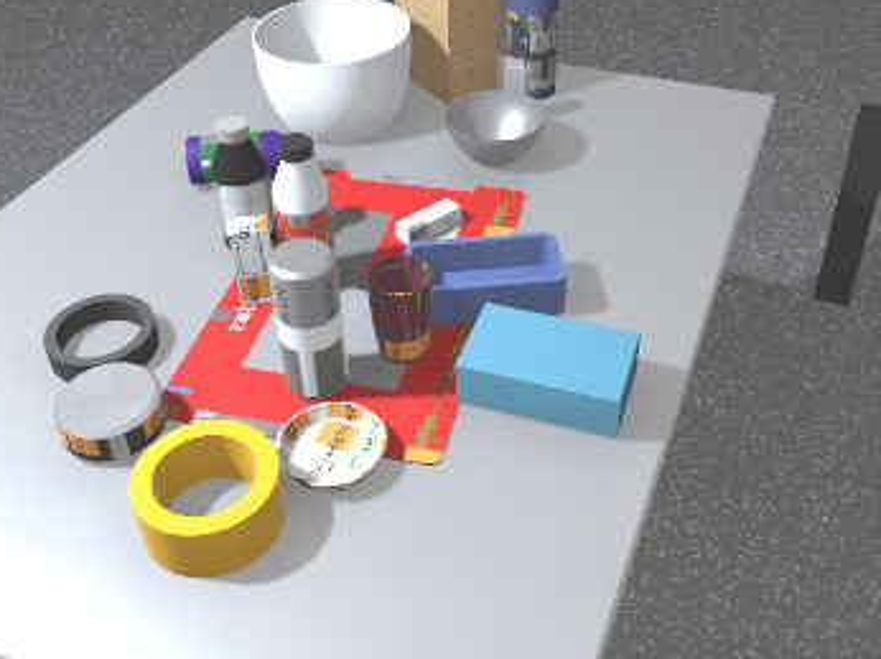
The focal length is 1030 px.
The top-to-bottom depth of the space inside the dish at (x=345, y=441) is 0.014 meters.
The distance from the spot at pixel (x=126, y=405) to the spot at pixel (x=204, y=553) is 0.159 meters.
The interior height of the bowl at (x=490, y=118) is 0.049 meters.
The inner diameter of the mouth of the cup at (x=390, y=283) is 0.052 meters.
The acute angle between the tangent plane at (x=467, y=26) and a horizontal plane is 90°.
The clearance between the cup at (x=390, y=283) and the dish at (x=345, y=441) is 0.068 meters.
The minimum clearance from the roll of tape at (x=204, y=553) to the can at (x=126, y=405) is 0.038 meters.
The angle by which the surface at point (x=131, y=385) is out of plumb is 90°.
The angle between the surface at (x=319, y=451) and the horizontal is 0°.
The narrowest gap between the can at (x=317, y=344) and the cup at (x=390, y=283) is 0.028 meters.
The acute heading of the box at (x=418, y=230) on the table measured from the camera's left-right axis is 40°.
